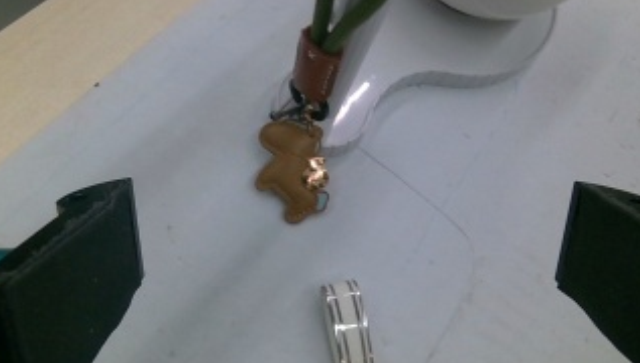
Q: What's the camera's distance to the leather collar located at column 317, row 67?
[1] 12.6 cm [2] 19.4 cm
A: 2
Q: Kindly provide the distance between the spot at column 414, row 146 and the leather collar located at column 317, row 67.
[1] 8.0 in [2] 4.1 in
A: 2
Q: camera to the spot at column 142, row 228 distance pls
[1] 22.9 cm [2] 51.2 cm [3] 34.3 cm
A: 1
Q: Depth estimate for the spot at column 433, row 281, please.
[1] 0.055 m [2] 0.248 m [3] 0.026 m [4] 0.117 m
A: 2
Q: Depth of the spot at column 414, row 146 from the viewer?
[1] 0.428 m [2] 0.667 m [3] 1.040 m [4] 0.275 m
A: 4
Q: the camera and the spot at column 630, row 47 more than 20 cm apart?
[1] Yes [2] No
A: 1
